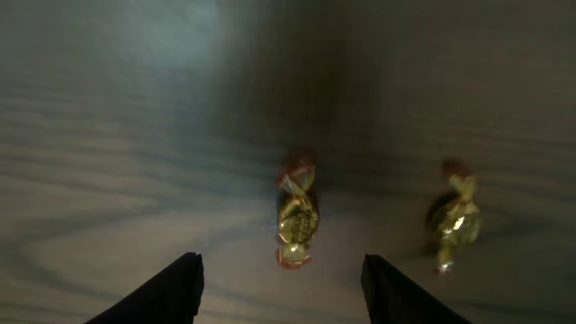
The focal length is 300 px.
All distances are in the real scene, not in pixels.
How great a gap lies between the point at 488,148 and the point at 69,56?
188mm

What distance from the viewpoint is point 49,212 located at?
14.5 cm

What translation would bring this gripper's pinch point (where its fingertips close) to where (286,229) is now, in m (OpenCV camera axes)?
(0.000, 0.000, 0.038)

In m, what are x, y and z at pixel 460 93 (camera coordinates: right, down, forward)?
(0.076, -0.032, 0.129)

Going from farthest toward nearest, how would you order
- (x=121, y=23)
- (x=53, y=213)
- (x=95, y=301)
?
(x=95, y=301)
(x=53, y=213)
(x=121, y=23)

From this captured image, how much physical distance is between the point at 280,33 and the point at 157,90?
5.7 cm

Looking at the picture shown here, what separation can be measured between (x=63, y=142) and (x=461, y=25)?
178 mm

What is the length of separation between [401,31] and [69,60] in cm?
13.6

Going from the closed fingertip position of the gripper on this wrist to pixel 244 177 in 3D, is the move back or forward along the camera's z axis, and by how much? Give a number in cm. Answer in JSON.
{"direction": "forward", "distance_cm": 4.2}

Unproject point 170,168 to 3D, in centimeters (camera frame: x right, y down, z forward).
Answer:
(-5.4, 0.2, 13.8)

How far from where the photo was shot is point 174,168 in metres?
0.138

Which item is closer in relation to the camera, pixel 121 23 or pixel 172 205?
pixel 121 23

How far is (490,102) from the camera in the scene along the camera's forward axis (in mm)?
131

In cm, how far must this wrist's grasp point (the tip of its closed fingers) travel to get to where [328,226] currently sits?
5.7

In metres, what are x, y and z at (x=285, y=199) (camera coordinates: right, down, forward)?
(0.000, 0.017, 0.145)

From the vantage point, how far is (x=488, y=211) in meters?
0.152

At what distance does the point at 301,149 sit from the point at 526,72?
10.3 cm

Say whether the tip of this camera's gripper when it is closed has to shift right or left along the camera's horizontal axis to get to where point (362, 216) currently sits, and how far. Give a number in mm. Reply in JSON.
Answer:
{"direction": "right", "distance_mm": 38}

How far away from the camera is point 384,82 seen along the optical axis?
0.414ft

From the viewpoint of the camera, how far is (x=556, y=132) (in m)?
0.137

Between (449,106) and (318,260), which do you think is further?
(318,260)

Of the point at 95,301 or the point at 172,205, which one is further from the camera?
the point at 95,301

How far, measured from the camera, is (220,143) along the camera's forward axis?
0.440 feet

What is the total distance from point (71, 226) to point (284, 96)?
12.6 cm

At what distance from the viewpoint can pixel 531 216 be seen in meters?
0.154

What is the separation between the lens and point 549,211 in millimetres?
152

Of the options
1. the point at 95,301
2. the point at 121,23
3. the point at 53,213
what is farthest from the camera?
the point at 95,301
